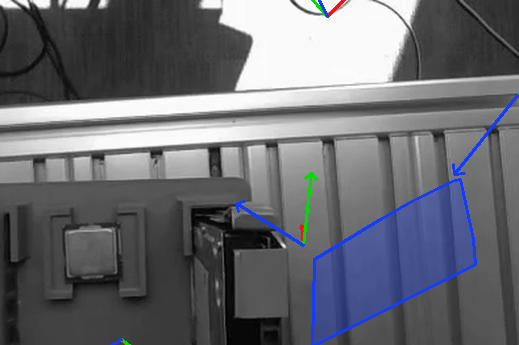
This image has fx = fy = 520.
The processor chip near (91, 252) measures 3.4 cm across.
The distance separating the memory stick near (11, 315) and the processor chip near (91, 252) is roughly 6.3 cm.
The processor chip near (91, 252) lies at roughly 33.3 cm from the camera.
